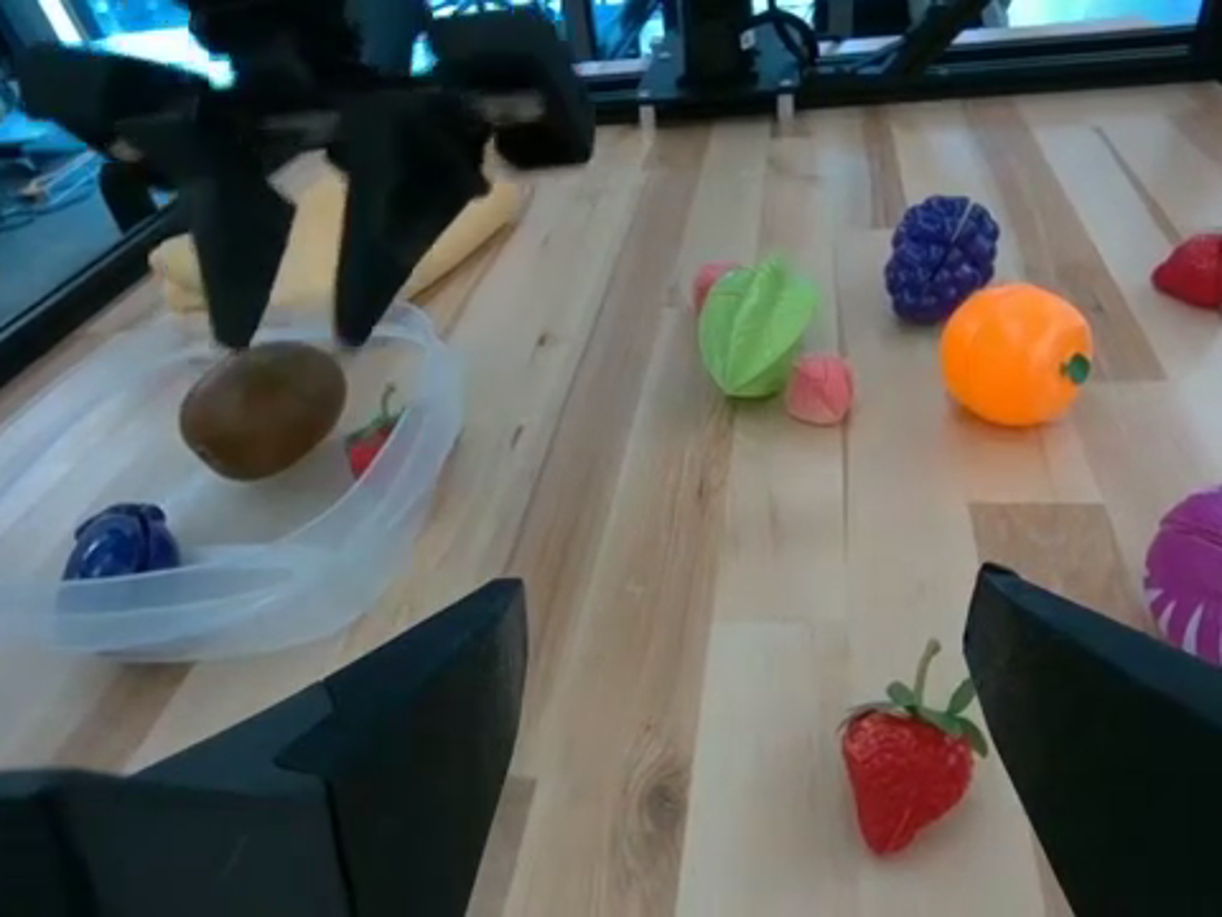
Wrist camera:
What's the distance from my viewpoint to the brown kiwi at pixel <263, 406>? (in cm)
The camera depth at the brown kiwi at pixel <263, 406> is 31.7 centimetres.
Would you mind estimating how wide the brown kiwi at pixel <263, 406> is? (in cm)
The real width of the brown kiwi at pixel <263, 406> is roughly 6.3 centimetres.
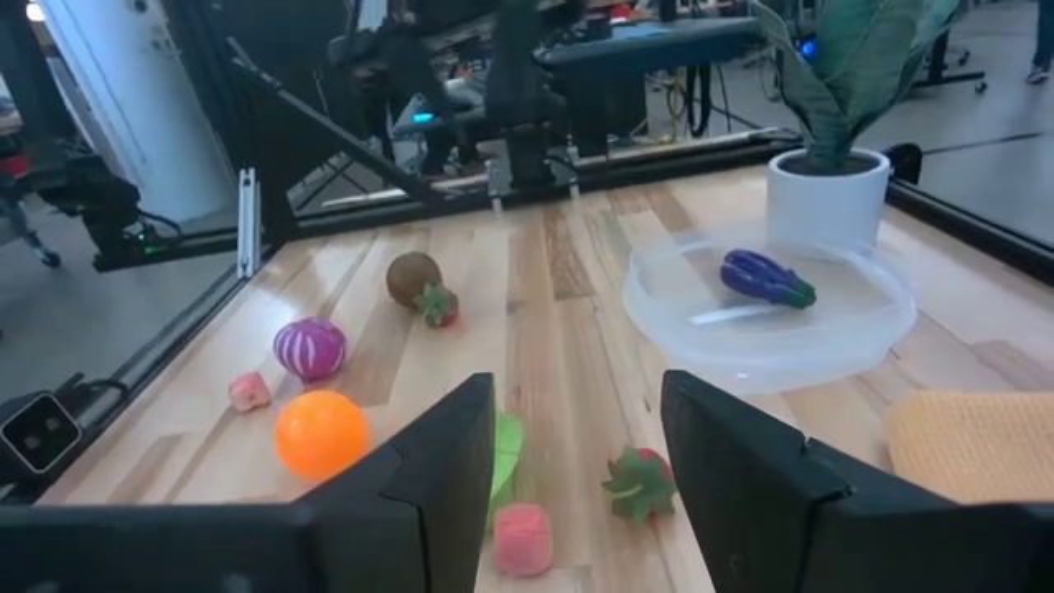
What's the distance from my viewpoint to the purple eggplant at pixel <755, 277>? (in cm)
The camera depth at the purple eggplant at pixel <755, 277> is 40.5 centimetres.
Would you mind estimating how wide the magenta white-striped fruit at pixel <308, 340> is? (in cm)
The real width of the magenta white-striped fruit at pixel <308, 340> is roughly 5.1 centimetres.
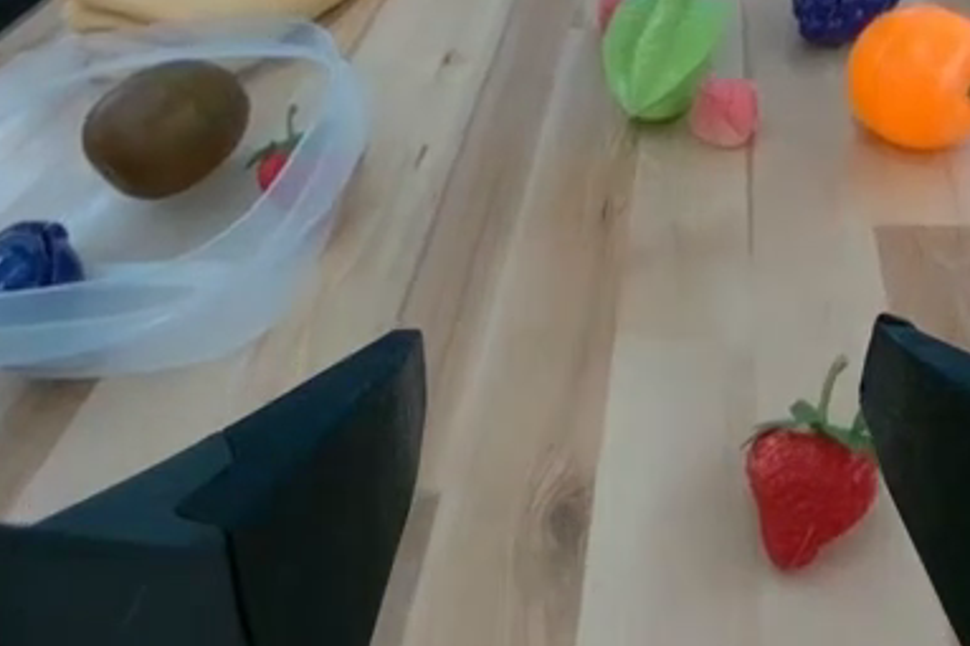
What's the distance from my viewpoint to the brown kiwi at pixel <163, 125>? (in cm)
The camera depth at the brown kiwi at pixel <163, 125> is 31.4 centimetres.
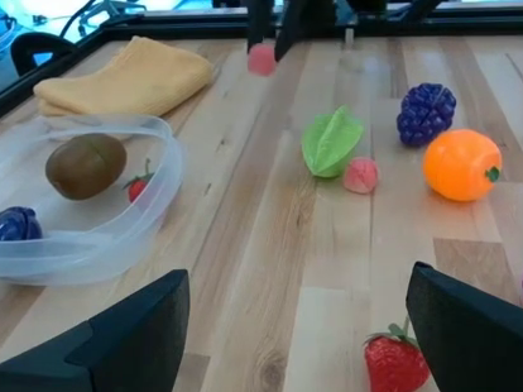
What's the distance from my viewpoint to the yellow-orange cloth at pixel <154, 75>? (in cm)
The camera depth at the yellow-orange cloth at pixel <154, 75> is 49.5 centimetres.
